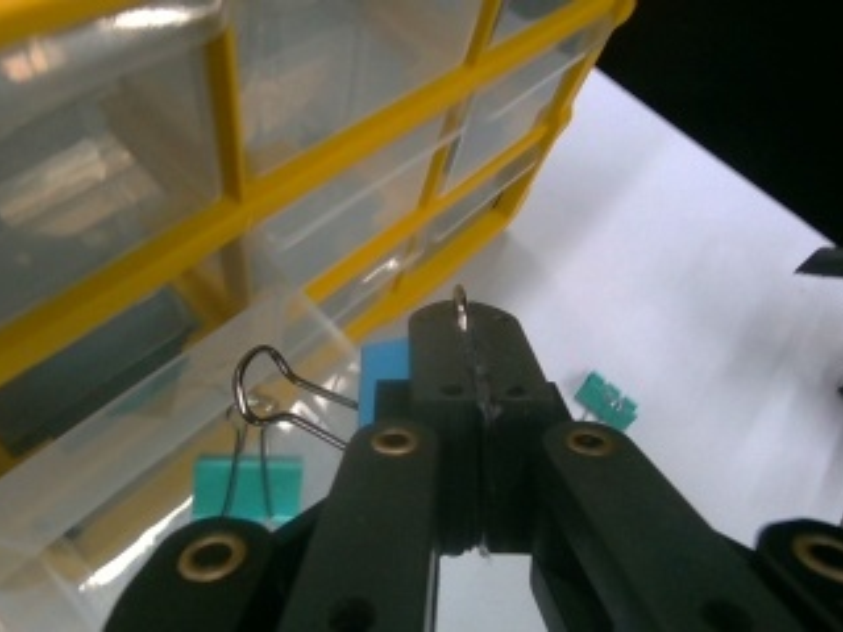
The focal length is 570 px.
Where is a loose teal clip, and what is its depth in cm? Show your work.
Pixel: (607, 396)
Endpoints: (583, 385), (632, 421)
Size in the image = sqrt((632 - 583)^2 + (421 - 385)^2) = 61 px
Actual size ≈ 4.2 cm
Depth = focal length * actual size / size in the image = 570 * 4.2 / 61 = 39.2 cm
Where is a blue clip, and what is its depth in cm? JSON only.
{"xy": [383, 369], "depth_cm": 11.0}
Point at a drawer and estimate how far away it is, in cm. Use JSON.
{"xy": [43, 527], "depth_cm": 16.9}
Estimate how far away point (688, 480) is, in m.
0.41
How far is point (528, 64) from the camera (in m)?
0.27
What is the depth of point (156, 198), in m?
0.16
